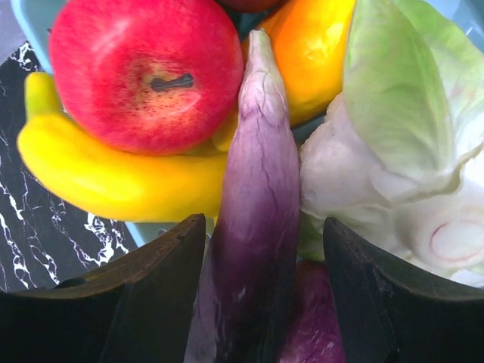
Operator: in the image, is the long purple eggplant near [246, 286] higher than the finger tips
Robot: no
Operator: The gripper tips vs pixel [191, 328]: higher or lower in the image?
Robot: higher
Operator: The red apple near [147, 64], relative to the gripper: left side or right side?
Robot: left
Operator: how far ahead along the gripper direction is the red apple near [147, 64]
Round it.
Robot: approx. 3 cm
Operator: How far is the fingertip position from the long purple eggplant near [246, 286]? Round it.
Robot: approx. 3 cm
